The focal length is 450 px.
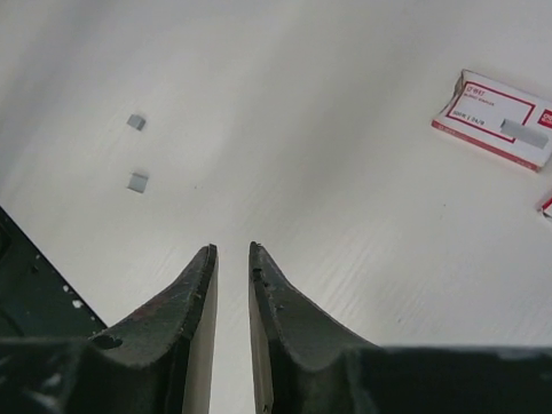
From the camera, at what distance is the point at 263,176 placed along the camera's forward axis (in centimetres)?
33.1

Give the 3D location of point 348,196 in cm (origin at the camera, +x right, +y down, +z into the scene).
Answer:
(4.9, -0.8, 31.0)

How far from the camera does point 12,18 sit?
45.0 cm

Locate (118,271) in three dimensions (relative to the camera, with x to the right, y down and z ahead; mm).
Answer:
(-128, 53, 358)

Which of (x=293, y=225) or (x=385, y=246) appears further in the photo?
(x=293, y=225)

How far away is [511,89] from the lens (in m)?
0.279

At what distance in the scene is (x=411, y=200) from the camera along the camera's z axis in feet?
0.972

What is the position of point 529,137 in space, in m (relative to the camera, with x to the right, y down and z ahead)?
(0.148, -0.041, 0.271)

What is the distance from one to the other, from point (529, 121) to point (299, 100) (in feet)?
0.485

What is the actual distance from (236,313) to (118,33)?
27.5 cm

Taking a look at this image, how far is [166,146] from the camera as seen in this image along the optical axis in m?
0.362

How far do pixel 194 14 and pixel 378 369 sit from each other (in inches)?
15.43

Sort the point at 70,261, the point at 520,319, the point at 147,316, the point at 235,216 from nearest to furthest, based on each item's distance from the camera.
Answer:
the point at 147,316 < the point at 520,319 < the point at 235,216 < the point at 70,261

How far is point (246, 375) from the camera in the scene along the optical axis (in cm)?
31.2

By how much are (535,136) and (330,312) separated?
0.537 ft

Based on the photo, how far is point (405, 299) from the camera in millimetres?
289

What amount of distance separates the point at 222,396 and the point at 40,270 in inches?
7.80

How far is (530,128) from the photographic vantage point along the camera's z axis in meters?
0.272

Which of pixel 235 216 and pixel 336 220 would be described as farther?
pixel 235 216

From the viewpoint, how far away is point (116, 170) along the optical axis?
375 millimetres

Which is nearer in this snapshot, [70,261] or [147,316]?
[147,316]

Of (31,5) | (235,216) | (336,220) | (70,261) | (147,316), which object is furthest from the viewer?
(31,5)

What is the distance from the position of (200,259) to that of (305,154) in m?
0.207
